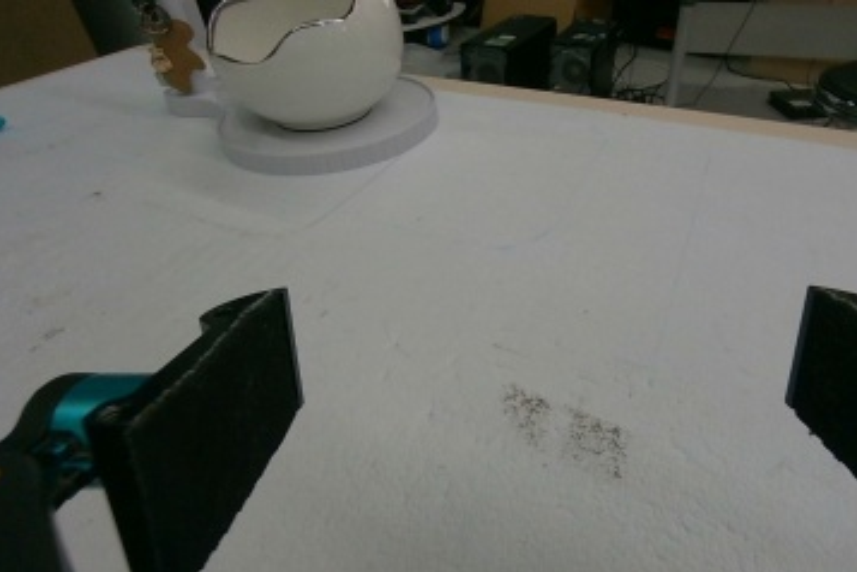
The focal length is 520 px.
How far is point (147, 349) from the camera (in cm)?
23.3
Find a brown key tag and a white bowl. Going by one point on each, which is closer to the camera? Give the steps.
Brown key tag: pixel (178, 61), depth ≈ 43.3 cm
White bowl: pixel (306, 54), depth ≈ 31.9 cm
Comparison: 31.9 < 43.3
Answer: white bowl
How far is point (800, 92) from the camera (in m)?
1.996
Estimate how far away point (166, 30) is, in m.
0.417
